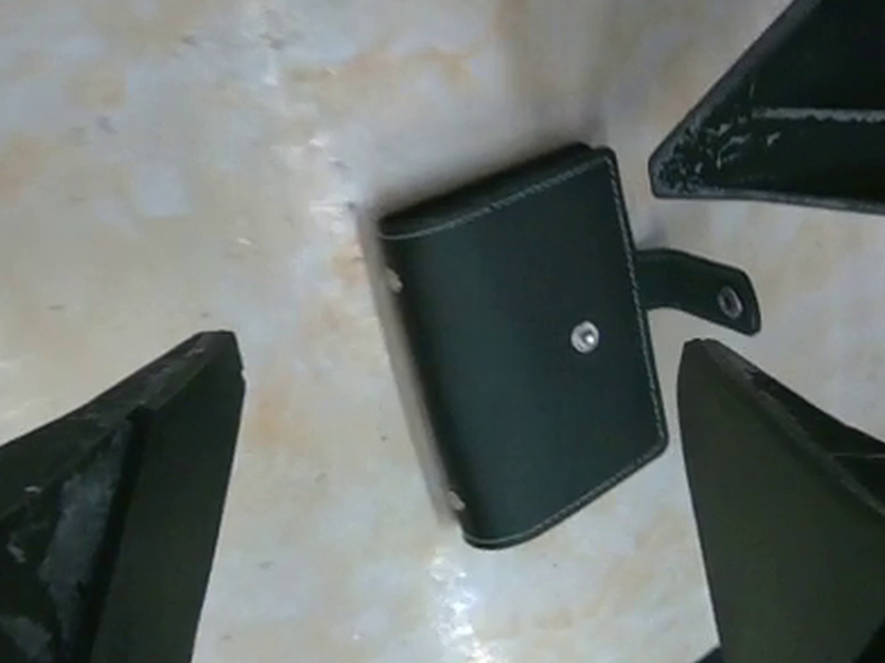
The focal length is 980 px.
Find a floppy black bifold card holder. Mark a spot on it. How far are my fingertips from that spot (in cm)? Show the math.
Where the fingertips would meet: at (452, 366), depth ≈ 14.9 cm
Floppy black bifold card holder: at (524, 283), depth ≈ 27.6 cm
Forward = object depth − fingertip depth = 27.6 − 14.9 = 12.7 cm
Right of the fingertips ≈ 2.1 cm
Down from the fingertips ≈ -0.7 cm
Straight-line distance = √(forward² + right² + down²) = √(12.7² + 2.1² + (-0.7)²) = 12.9 cm
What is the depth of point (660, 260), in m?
0.309
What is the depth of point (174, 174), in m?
0.238
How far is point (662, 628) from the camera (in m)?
0.361
